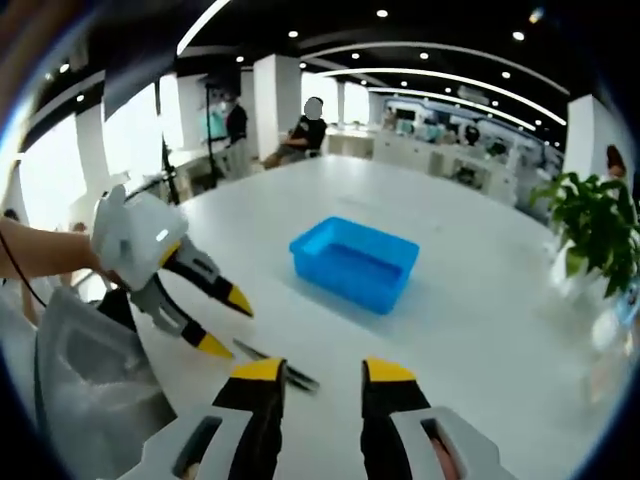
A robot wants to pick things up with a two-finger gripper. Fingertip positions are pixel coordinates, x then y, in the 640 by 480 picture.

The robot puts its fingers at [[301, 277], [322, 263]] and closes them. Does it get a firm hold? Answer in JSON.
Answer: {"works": true}

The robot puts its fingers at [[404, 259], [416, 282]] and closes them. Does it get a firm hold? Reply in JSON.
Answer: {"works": false, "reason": "finger_hits_object"}

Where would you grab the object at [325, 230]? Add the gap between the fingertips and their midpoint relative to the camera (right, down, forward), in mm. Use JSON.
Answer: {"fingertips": [[392, 277], [417, 285]], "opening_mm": 39, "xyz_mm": [120, 38, 289]}

